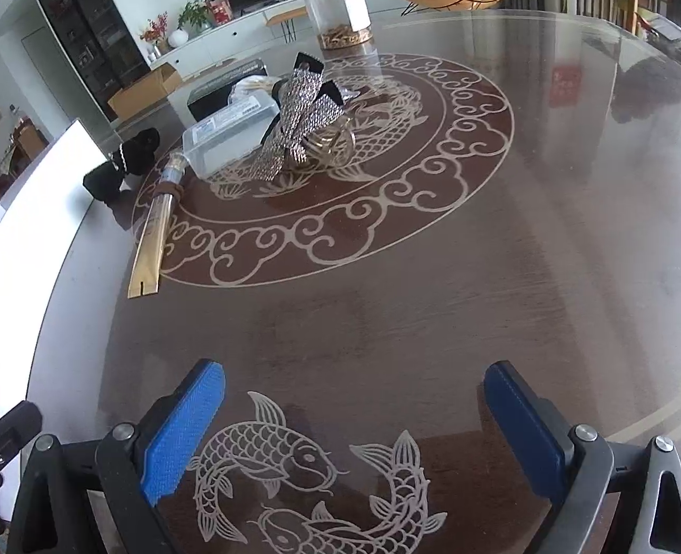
### camera to the black pouch seen at (x=119, y=168) distance pls
A rough figure will do. Reply in plain English.
Looks like 29 centimetres.

### Looking at this photo, what's the depth of the glittery bow seen at (x=302, y=125)? A rough figure will do. Reply in plain English.
I'd estimate 18 centimetres.

### Depth check: which is nearer the camera, the fish inlay seen at (x=314, y=488) or the gold tube seen at (x=153, y=238)? Reply in plain English.
Closer: the fish inlay

### Say the depth of the point at (x=532, y=289). A rough figure will do. Reply in plain English.
I'd estimate 13 centimetres.

